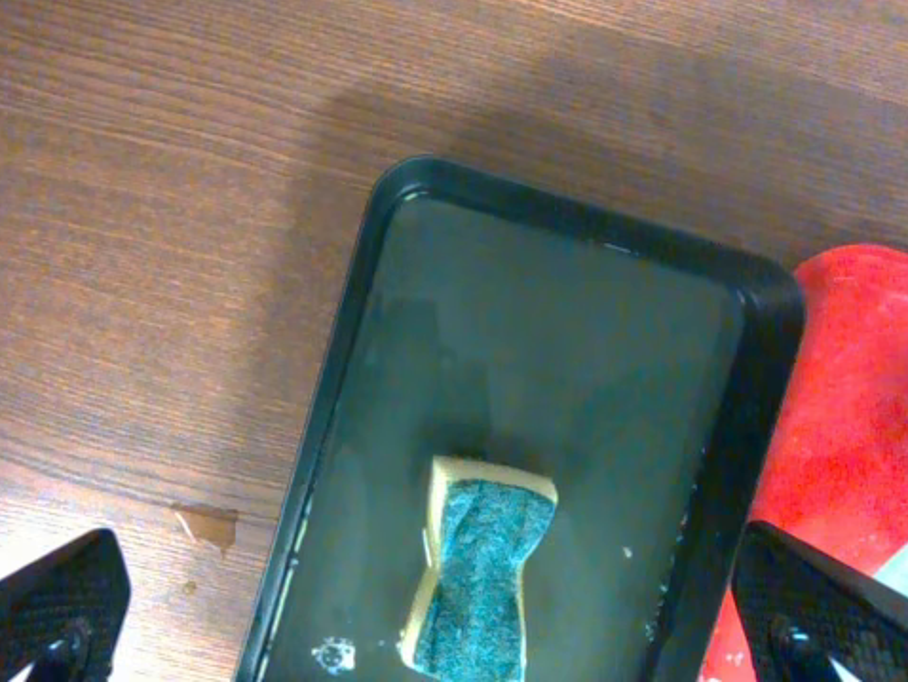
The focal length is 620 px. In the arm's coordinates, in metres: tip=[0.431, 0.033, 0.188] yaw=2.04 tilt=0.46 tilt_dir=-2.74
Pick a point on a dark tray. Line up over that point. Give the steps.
Dark tray: pixel (605, 386)
Where the gripper would land: (419, 413)
Gap right in the picture: about 0.088 m
Gap up in the picture: about 0.012 m
Picture right, in the arm's axes = (cos(yaw), sin(yaw)) = (cos(2.04), sin(2.04)) = (-0.452, 0.892)
Picture up, in the arm's axes = (-sin(yaw), cos(yaw)) = (-0.892, -0.452)
Move = gap right * picture right + gap up * picture up = 0.088 * (-0.452, 0.892) + 0.012 * (-0.892, -0.452) = (-0.050, 0.073) m
New position = tip + move = (0.431, 0.033) + (-0.050, 0.073) = (0.381, 0.106) m
Length of the move = sqrt((-0.050)^2 + 0.073^2) = 0.088 m
Already lined up (within 0.02 m)? 0.088 >= 0.02, so no
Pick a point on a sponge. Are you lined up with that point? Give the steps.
Sponge: pixel (491, 500)
Where the gripper would land: (419, 413)
Gap right in the picture: about 0.031 m
Gap up in the picture: about -0.035 m
Picture right, in the arm's axes = (cos(yaw), sin(yaw)) = (cos(2.04), sin(2.04)) = (-0.452, 0.892)
Picture up, in the arm's axes = (-sin(yaw), cos(yaw)) = (-0.892, -0.452)
Move = gap right * picture right + gap up * picture up = 0.031 * (-0.452, 0.892) + (-0.035) * (-0.892, -0.452) = (0.017, 0.043) m
New position = tip + move = (0.431, 0.033) + (0.017, 0.043) = (0.448, 0.076) m
Length of the move = sqrt(0.017^2 + 0.043^2) = 0.046 m
Lined up (within 0.02 m)? 0.046 >= 0.02, so no
